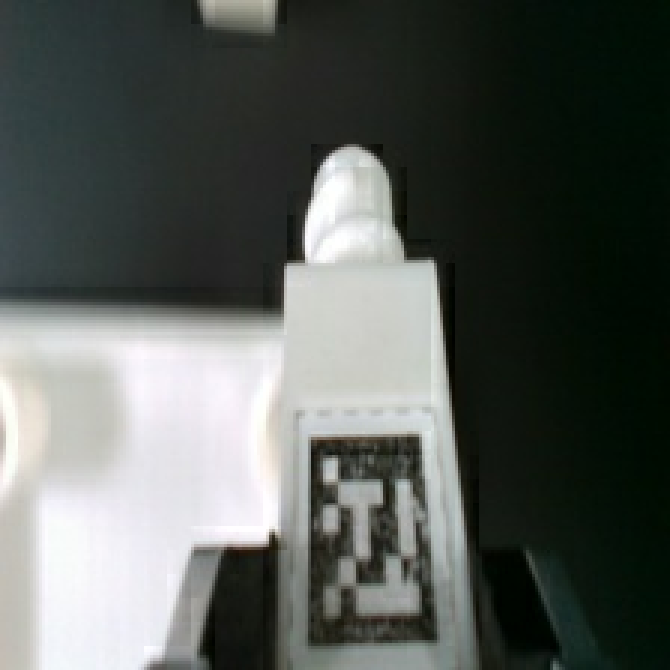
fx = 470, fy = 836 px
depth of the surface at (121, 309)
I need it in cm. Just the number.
19.8
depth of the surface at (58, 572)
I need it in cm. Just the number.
19.5
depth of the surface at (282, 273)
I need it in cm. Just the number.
20.7
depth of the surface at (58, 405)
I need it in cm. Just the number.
19.5
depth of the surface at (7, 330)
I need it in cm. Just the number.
19.3
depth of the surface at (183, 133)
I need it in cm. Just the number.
20.2
